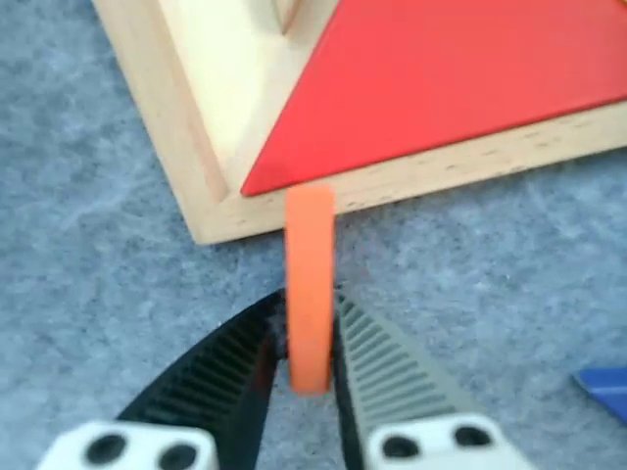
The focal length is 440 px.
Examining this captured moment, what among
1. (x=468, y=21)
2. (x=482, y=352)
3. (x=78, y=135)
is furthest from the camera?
(x=482, y=352)

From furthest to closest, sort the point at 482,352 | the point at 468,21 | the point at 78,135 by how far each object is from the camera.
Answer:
the point at 482,352
the point at 78,135
the point at 468,21

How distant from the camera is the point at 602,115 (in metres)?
0.09

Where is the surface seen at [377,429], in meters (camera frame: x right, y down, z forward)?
(0.011, 0.034, 0.077)

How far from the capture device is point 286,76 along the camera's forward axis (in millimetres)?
96

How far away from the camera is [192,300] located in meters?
0.12

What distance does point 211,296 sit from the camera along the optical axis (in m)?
0.12

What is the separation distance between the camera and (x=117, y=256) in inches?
4.60

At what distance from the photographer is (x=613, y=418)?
135mm

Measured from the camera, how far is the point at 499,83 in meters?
0.09

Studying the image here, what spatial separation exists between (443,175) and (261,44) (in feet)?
0.16

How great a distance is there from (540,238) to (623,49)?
4.6cm

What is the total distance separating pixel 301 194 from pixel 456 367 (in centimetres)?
7.5

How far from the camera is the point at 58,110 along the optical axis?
0.10 meters

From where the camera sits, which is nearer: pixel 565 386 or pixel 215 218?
pixel 215 218

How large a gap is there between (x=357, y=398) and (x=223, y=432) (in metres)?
0.03

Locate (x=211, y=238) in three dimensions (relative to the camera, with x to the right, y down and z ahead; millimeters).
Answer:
(-25, 1, 109)

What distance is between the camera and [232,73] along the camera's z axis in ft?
0.32

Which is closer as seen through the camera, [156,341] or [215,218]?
[215,218]

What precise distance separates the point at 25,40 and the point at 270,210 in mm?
64

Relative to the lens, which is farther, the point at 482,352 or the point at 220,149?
the point at 482,352

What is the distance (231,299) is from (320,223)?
0.04m

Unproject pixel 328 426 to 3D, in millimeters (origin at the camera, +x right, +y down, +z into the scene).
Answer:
(5, 60, 139)
